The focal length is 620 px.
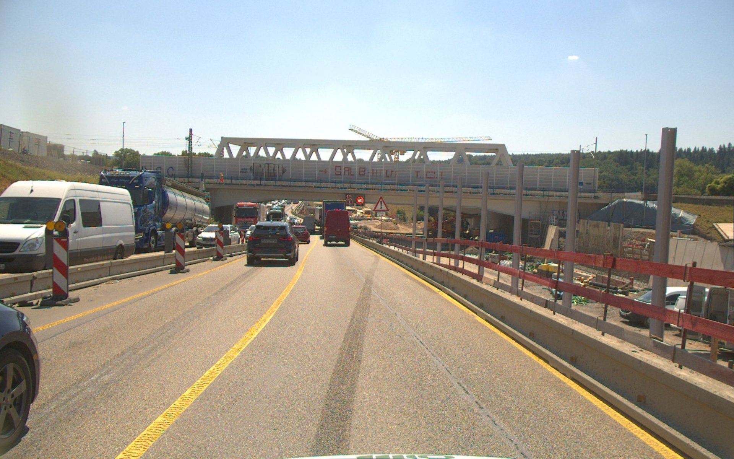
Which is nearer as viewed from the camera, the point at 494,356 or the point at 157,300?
the point at 494,356

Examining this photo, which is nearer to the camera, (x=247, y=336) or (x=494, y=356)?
(x=494, y=356)

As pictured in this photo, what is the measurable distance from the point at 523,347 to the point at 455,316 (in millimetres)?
2740

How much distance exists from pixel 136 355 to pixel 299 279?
10196mm

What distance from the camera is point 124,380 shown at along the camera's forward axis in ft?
19.7

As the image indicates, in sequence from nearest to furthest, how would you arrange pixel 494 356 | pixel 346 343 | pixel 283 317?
pixel 494 356, pixel 346 343, pixel 283 317

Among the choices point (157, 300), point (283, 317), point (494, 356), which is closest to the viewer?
point (494, 356)

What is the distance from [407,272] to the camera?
20.3 meters

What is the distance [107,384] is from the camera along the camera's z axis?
5905 millimetres

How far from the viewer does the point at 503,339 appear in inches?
334

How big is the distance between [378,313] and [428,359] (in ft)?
11.9

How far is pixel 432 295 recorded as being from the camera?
13.8 meters

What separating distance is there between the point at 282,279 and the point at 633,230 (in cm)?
6869

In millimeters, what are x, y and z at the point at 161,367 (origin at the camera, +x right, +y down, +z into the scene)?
(-2247, 1437, 6561)

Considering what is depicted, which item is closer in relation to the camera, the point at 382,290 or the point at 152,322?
the point at 152,322

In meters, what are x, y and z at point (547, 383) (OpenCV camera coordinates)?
(1.75, 1.50, 6.19)

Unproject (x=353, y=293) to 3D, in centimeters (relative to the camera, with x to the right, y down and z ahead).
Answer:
(-44, 147, 1398)

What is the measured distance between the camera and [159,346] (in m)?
7.70

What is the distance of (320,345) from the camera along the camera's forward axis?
7.94 m

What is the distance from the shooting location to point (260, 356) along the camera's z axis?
7229 millimetres

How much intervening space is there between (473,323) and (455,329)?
742 millimetres

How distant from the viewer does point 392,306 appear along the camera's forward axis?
38.8 ft

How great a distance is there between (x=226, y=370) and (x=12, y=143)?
230ft
